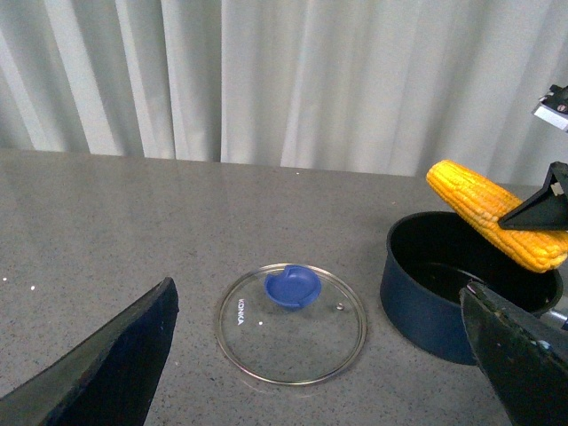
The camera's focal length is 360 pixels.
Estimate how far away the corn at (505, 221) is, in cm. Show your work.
Actual size ~ 15.4 cm
Edge pixels: (429, 169), (562, 261)
Size in the image = sqrt((562 - 429)**2 + (261 - 169)**2) = 162 px
Distance = focal length * actual size / size in the image = 360 * 15.4 / 162 = 34.2 cm
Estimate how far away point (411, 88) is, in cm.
63.9
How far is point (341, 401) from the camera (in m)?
0.320
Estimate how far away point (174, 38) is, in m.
0.608
